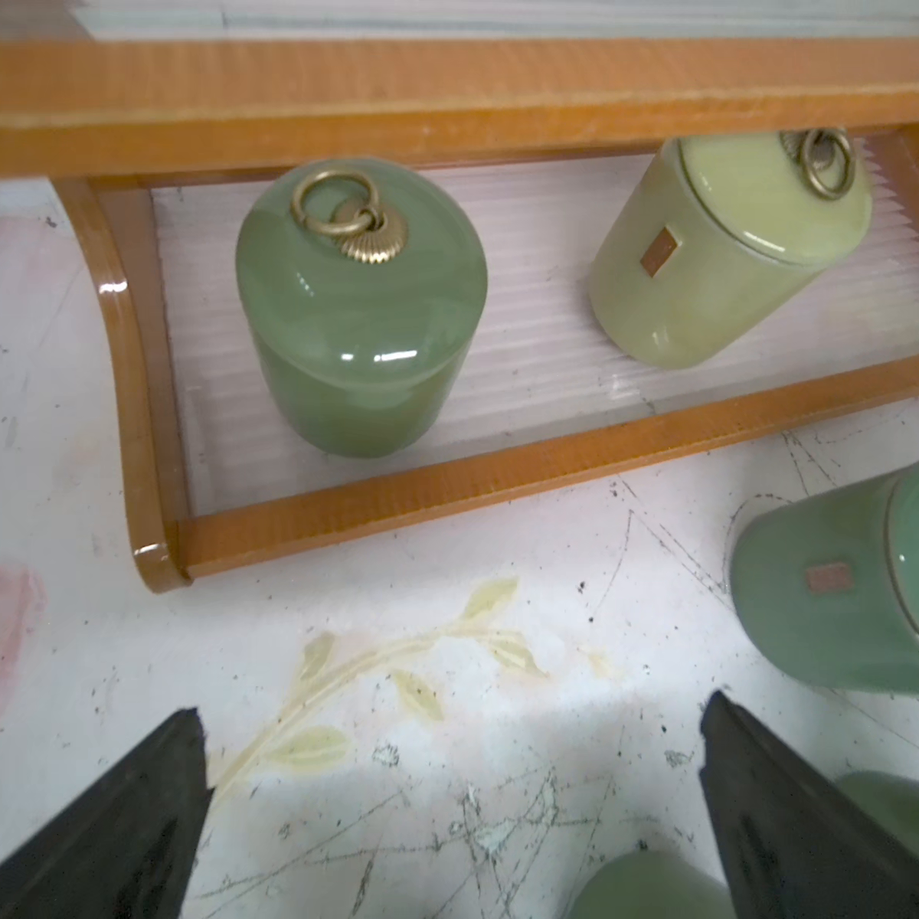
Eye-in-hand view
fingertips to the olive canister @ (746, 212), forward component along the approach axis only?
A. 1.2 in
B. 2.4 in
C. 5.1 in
C
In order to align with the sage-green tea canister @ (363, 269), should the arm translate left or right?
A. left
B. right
A
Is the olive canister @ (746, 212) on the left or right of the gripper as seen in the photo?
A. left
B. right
B
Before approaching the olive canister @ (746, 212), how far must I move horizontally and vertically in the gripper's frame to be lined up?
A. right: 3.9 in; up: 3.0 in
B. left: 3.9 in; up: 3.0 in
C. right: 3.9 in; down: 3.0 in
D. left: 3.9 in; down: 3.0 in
A
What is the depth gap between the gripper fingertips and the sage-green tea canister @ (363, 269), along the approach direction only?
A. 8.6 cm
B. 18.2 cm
A
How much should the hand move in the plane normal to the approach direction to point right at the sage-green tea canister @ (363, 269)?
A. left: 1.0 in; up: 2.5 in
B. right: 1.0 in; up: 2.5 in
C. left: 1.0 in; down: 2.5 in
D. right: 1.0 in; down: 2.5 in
A
